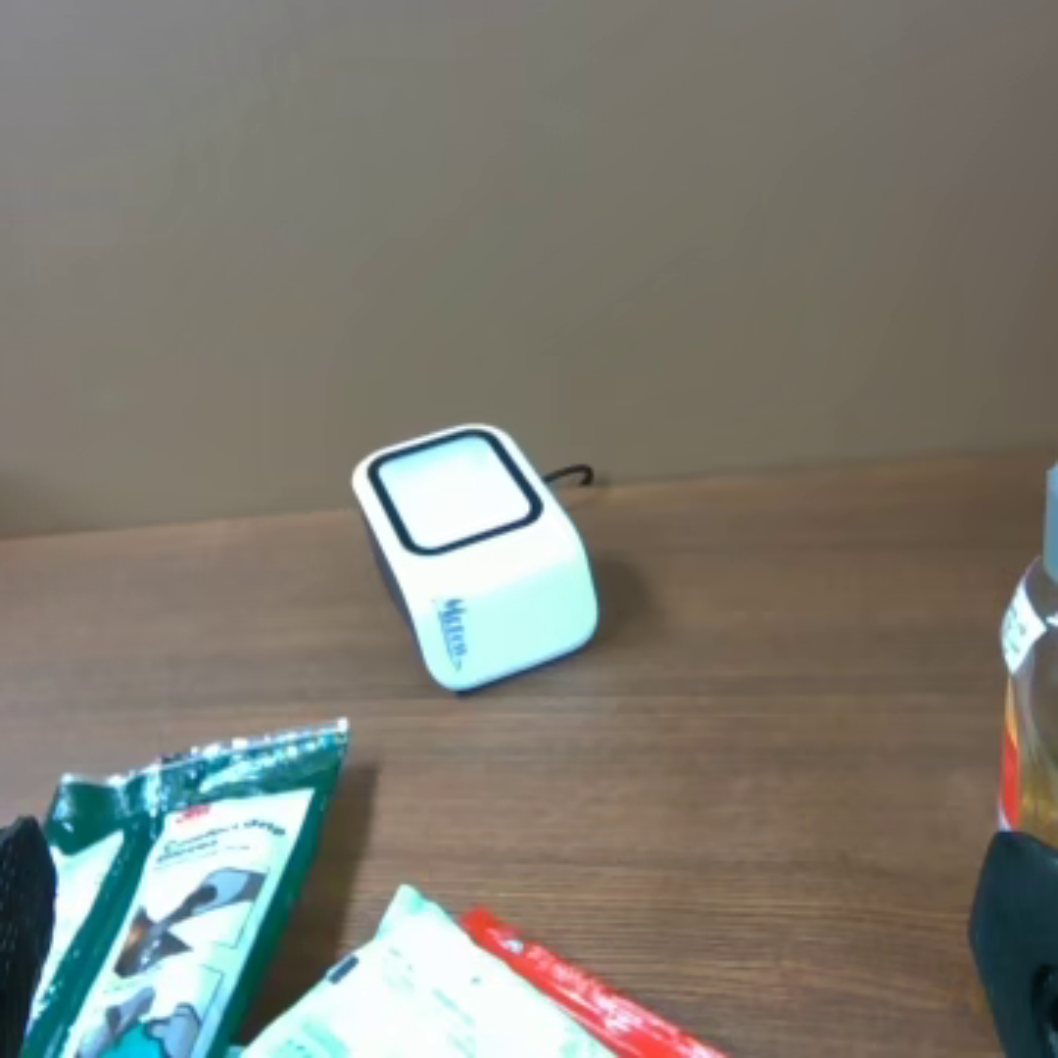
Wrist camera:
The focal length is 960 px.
Input: If a crop box centered on the long green packet at (186, 836) were slid until it was centered on the white barcode scanner, would it slide right or left?
Output: Right
Input: Which sideways nudge to the long green packet at (186, 836) is the risky one with the white barcode scanner nearby, right or left from the camera's view?
Output: Right
